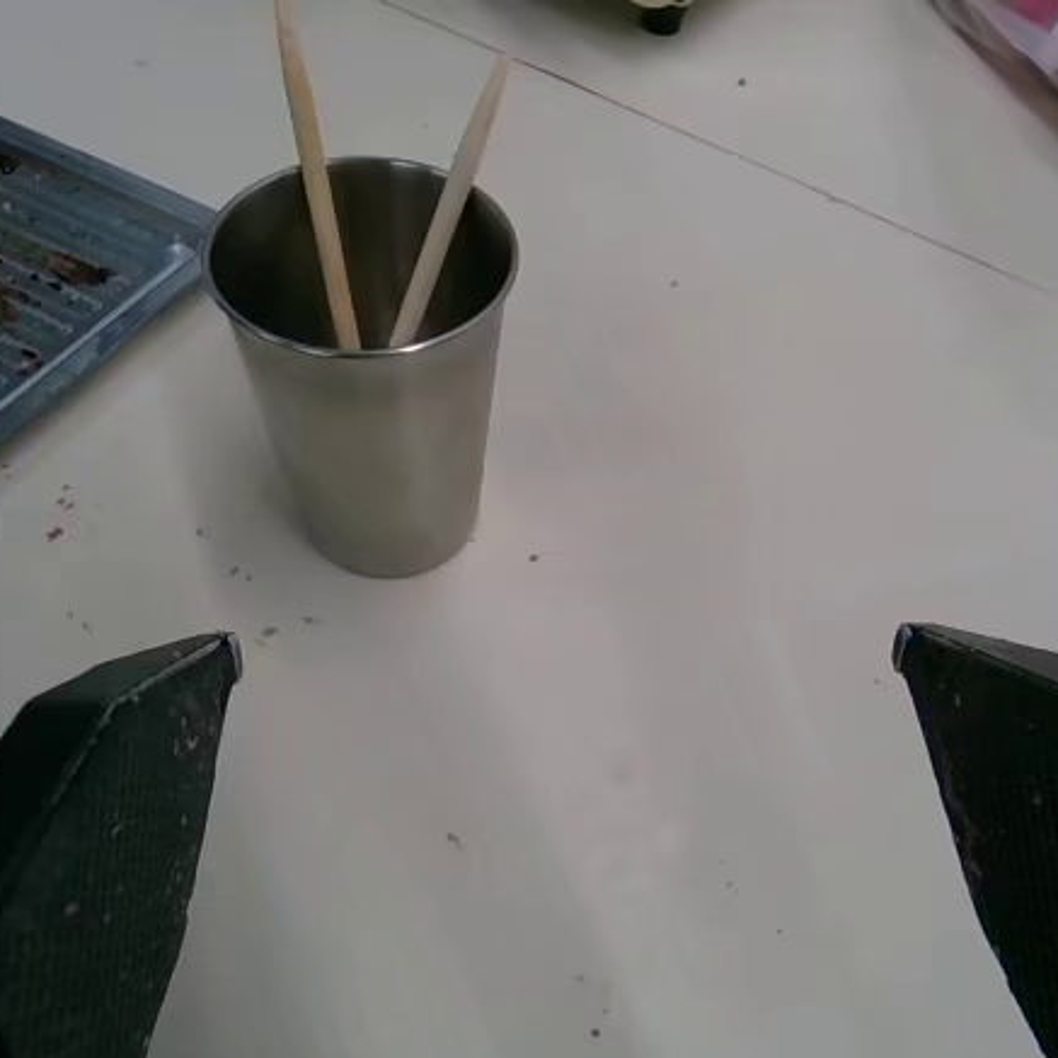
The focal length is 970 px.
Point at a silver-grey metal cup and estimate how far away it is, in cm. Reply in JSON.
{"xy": [376, 424], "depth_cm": 20.6}
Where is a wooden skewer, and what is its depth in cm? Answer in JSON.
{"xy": [466, 163], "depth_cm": 20.9}
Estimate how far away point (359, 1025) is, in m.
0.19
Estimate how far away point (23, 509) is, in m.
0.26
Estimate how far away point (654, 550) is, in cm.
26.2
